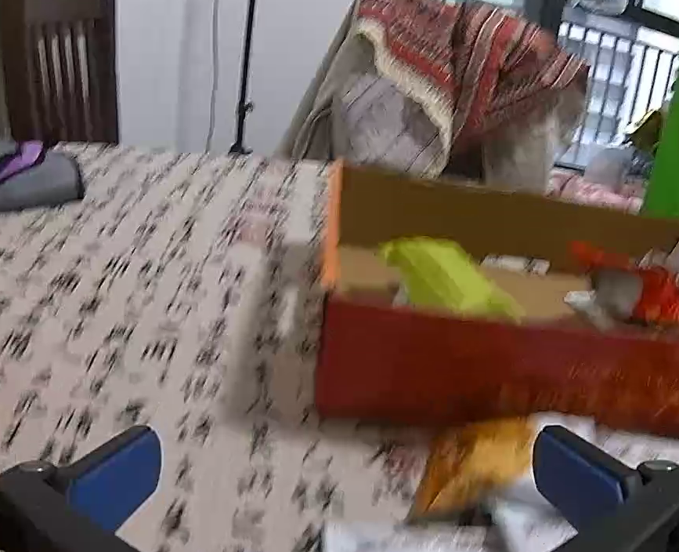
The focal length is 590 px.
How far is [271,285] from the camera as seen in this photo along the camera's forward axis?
40.6 cm

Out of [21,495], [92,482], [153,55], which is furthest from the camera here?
[153,55]

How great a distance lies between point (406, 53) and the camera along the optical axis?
1138 mm

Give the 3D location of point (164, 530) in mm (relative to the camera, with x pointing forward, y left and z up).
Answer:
(208, 69, -100)

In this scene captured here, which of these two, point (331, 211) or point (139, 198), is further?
point (139, 198)

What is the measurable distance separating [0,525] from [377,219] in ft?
1.340

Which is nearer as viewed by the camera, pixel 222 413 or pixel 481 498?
pixel 481 498

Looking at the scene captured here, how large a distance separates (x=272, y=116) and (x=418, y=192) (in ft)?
4.637

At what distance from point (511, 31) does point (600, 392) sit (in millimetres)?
1032

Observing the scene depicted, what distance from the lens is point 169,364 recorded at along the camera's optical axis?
1.009 ft

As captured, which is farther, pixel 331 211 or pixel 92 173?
pixel 92 173

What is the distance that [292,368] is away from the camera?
1.047 ft

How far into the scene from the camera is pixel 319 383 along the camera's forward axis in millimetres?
273

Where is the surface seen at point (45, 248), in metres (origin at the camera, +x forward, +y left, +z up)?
(0.411, 0.227, 0.022)

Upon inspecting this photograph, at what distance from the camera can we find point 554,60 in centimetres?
114.1

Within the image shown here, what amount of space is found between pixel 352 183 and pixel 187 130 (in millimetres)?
1507

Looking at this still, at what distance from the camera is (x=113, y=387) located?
0.281 metres

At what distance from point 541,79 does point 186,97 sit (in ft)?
3.709

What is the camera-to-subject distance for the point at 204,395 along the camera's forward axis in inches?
11.32

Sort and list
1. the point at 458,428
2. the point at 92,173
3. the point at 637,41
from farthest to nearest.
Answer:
the point at 637,41 → the point at 92,173 → the point at 458,428

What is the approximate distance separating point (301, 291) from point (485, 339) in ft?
0.575

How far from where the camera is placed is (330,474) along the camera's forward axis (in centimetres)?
25.1

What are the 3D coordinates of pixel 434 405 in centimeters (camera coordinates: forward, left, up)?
(27.6, -4.6, -6.2)
